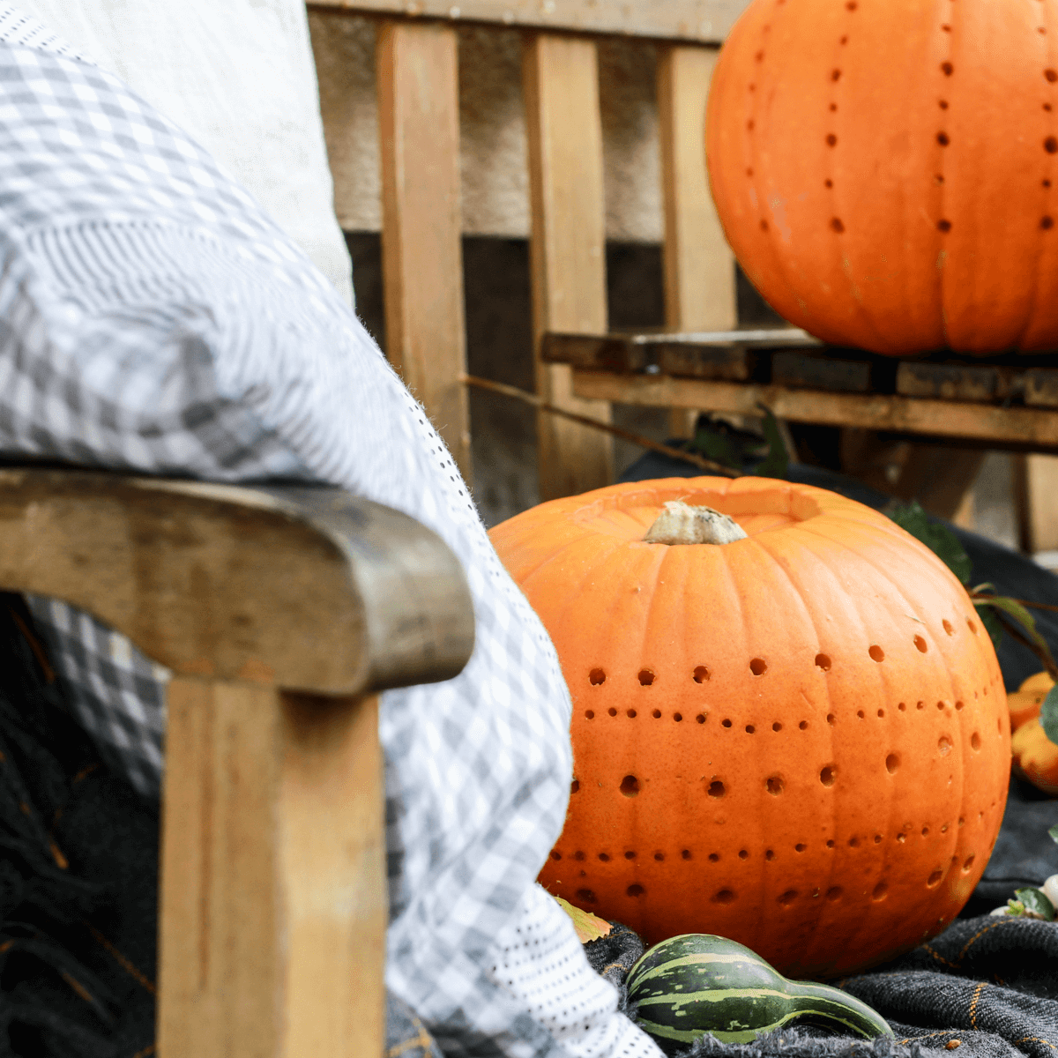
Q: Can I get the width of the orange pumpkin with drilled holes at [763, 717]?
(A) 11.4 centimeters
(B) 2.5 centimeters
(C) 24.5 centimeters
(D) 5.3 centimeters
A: C
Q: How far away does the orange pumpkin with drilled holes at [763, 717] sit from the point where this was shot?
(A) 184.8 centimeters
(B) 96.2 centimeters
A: B
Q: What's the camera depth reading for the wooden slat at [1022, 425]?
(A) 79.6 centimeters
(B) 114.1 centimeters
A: B
